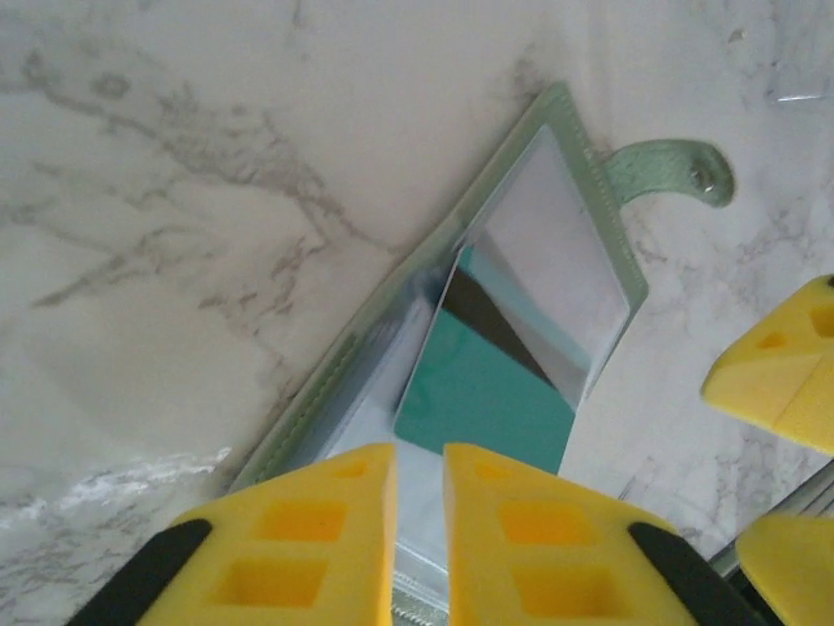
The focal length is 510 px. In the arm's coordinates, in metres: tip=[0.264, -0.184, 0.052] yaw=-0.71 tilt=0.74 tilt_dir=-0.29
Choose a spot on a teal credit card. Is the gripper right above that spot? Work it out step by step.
Teal credit card: at (478, 390)
Going straight down, the gripper lands at: (333, 412)
Gap right in the picture ≈ 0.045 m
Gap up in the picture ≈ -0.005 m (as if seen from straight overhead; perspective puts the point's pixel above the landing spot)
Picture right, in the arm's axes = (cos(yaw), sin(yaw)) = (cos(-0.71), sin(-0.71)) = (0.758, -0.652)
Picture up, in the arm's axes = (-sin(yaw), cos(yaw)) = (0.652, 0.758)
Move = gap right × picture right + gap up × picture up = 0.045 × (0.758, -0.652) + (-0.005) × (0.652, 0.758) = (0.031, -0.033) m
Goal = tip + move = (0.264, -0.184) + (0.031, -0.033) = (0.295, -0.217) m
Length of the move = √(0.031² + (-0.033)²) = 0.045 m
Lined up (within 0.02 m)? 0.045 ≥ 0.02, so no
